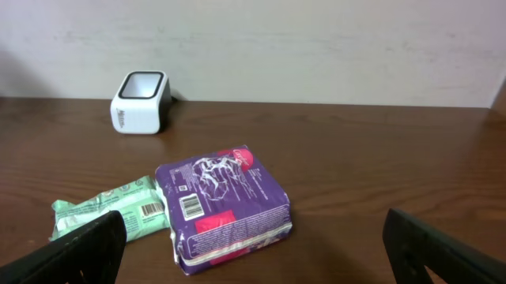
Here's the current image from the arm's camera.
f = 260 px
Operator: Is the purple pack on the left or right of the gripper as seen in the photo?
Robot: left
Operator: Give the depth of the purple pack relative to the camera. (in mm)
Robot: 240
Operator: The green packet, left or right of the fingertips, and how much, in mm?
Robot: 130 left
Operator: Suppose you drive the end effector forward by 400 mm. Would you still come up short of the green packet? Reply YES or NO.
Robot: NO
